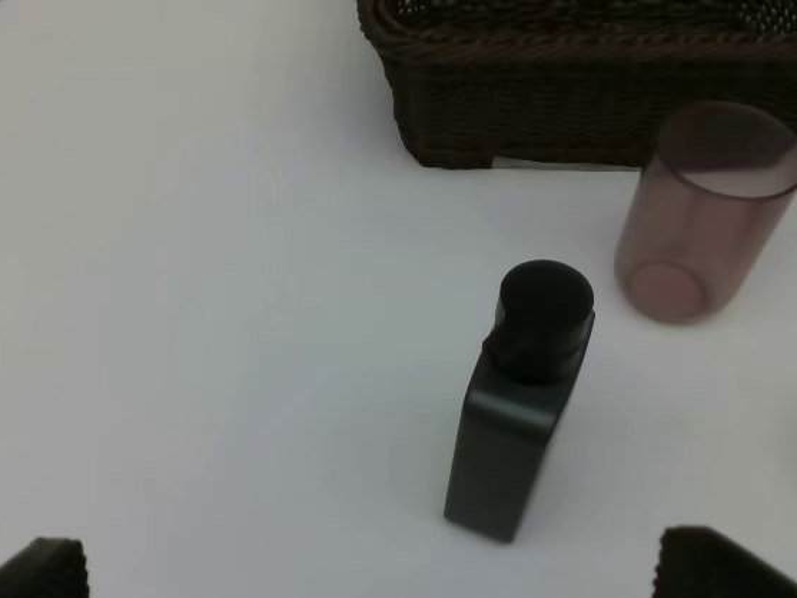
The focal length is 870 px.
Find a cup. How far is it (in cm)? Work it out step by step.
Location: (704, 216)
Endpoints: (662, 322), (750, 106)
Size in the image = sqrt((750 - 662)^2 + (322 - 106)^2) = 233 px
Actual size: about 10.9 cm
Distance = focal length * actual size / size in the image = 870 * 10.9 / 233 = 40.7 cm
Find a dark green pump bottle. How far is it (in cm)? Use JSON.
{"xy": [518, 428], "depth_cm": 29.9}
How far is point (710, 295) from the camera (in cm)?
42.3
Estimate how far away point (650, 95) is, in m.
0.453
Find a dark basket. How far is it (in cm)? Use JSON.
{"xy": [568, 86], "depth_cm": 45.1}
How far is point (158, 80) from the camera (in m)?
0.554
